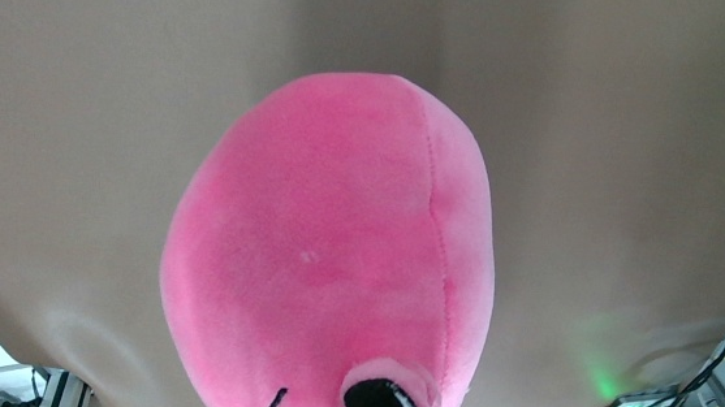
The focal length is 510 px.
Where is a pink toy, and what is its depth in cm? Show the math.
Pixel: (328, 268)
Opposite edges: (174, 337), (489, 211)
Size in the image = √((489 - 174)² + (337 - 211)²) = 339 px
True size ≈ 13.2 cm
Depth = focal length × true size / size in the image = 510 × 13.2 / 339 = 19.9 cm
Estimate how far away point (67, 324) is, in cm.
62.8
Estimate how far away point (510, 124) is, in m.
0.568
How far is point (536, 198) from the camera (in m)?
0.655
